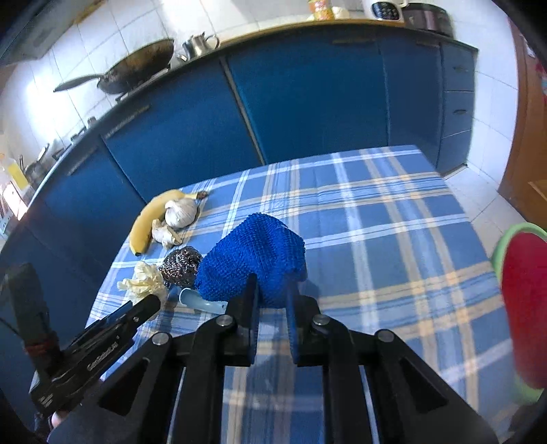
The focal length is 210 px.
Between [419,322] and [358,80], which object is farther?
[358,80]

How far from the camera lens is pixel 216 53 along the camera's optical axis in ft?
1.166

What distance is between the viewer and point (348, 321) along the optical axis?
0.485 feet

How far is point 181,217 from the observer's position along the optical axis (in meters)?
0.286

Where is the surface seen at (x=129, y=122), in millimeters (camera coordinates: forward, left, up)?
(395, 366, 267)

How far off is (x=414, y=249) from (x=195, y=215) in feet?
0.950

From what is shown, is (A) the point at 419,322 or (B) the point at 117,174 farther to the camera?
(B) the point at 117,174

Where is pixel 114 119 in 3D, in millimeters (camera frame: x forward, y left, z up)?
(375, 407, 276)

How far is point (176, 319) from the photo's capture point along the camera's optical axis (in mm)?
195

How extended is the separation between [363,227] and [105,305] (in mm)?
383

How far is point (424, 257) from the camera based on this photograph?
157mm

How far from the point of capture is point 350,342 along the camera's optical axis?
0.202 ft

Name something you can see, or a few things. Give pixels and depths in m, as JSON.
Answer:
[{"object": "blue knitted cloth", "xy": [254, 262], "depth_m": 0.118}]

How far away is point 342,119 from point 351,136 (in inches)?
2.85

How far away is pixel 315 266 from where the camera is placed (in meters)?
0.194

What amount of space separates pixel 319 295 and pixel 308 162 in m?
0.221

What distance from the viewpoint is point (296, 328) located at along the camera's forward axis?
2.82 inches

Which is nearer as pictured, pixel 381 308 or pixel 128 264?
pixel 381 308
